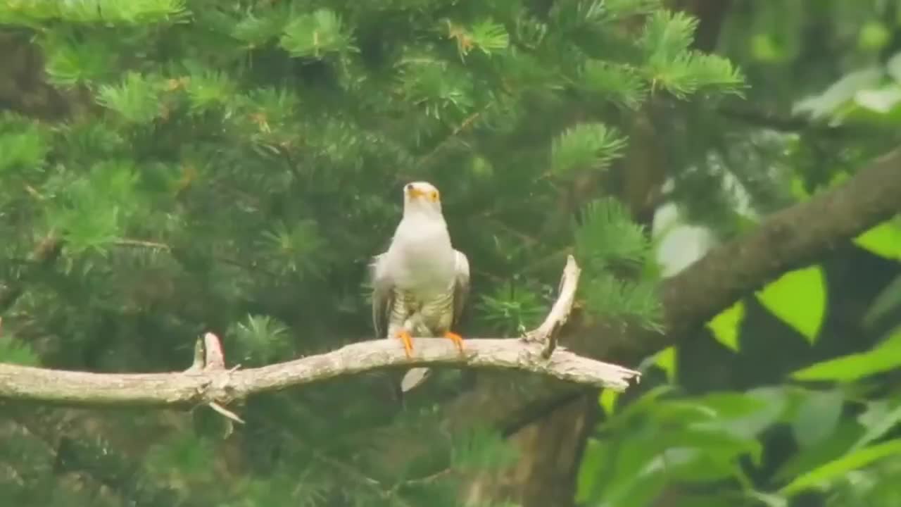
gripper opening for the cuckoo at 419,277 - 0.11 m.
depth to the cuckoo at 419,277 - 2.25 m.
